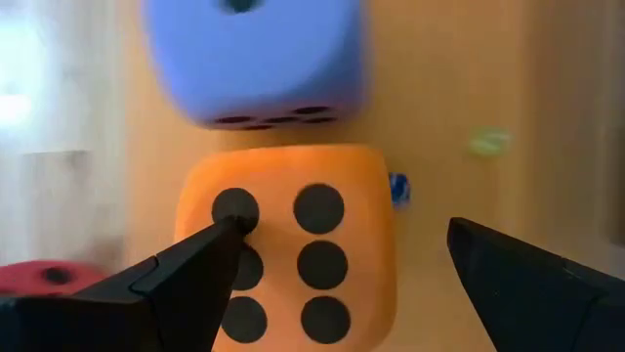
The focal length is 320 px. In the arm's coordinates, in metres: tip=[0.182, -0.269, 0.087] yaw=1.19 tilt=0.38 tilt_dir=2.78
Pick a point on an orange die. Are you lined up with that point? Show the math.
Orange die: at (292, 255)
Where the gripper would land: (344, 233)
Gap right in the image ≈ -0.017 m
Gap up in the image ≈ -0.007 m
Image right, in the arm's axes = (cos(yaw), sin(yaw)) = (cos(1.19), sin(1.19)) = (0.372, 0.928)
Image up, in the arm's axes = (-sin(yaw), cos(yaw)) = (-0.928, 0.372)
Move = gap right × image right + gap up × image up = -0.017 × (0.372, 0.928) + (-0.007) × (-0.928, 0.372) = (0.000, -0.018) m
Goal = tip + move = (0.182, -0.269) + (0.000, -0.018) = (0.182, -0.287) m
Length of the move = √(0.000² + (-0.018)²) = 0.018 m
Lined up (within 0.02 m)? 0.018 < 0.02, so yes
